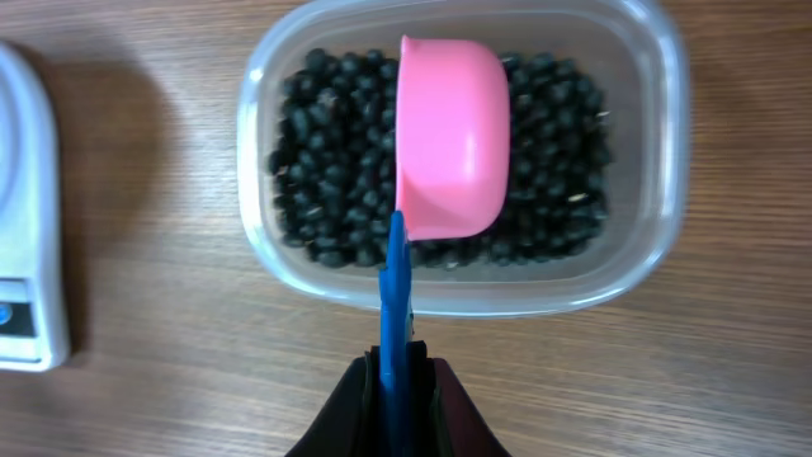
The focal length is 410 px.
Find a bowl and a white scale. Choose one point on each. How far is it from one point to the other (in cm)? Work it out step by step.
Bowl: at (615, 33), depth ≈ 14.4 cm
White scale: at (34, 347), depth ≈ 25.6 cm
Offset in the image plane ≈ 33.8 cm
Depth offset = 25.6 − 14.4 = 11.2 cm
Distance = √(offset in the image plane² + depth offset²) = √(33.8² + 11.2²) = 35.6 cm
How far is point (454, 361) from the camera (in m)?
0.22
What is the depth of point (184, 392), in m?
0.26
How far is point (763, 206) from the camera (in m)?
0.19
